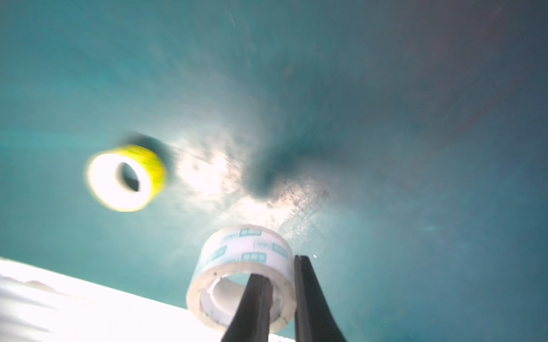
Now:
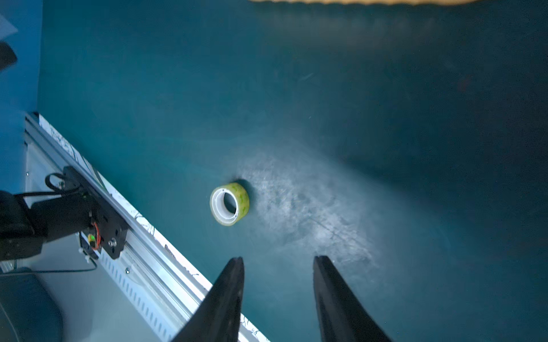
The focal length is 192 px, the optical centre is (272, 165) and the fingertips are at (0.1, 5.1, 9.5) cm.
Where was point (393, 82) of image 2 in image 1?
out of view
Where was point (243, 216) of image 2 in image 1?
[160, 190]
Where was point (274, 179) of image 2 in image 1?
[196, 124]
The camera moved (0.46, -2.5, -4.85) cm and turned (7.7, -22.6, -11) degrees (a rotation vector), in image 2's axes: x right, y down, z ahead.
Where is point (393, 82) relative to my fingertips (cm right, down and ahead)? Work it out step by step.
Match in image 1: out of view, so can't triangulate
Depth by eye ≈ 14.8 cm
Right of the camera ≈ 9.4 cm
Down from the camera ≈ -6.0 cm
Offset = (right, down, depth) − fingertips = (9.4, -6.0, 14.8) − (0.1, 5.1, 9.5) = (9.3, -11.1, 5.3) cm
Would the fingertips close on that exact spot? no
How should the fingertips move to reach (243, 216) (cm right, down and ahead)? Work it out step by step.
Match in image 1: (160, 190)
Lens distortion: small, but non-square pixels can throw off triangulation
Depth by eye ≈ 20.8 cm
Right of the camera ≈ -3.1 cm
Down from the camera ≈ 5.1 cm
Offset = (right, down, depth) − fingertips = (-3.1, 5.1, 20.8) − (0.1, 5.1, 9.5) = (-3.2, 0.0, 11.3) cm
Would the fingertips close on that exact spot? no
